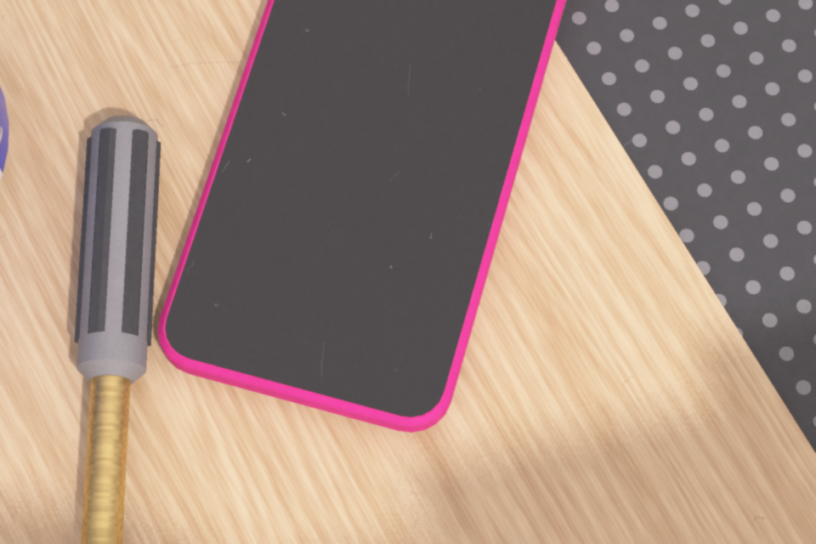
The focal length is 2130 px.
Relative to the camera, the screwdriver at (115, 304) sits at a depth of 52 cm.
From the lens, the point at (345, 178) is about 54 cm away.
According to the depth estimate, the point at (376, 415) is 52 cm from the camera.
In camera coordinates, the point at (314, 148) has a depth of 55 cm.
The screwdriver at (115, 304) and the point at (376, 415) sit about 7 cm from each other.
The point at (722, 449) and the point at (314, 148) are 13 cm apart.
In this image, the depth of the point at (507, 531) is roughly 52 cm.
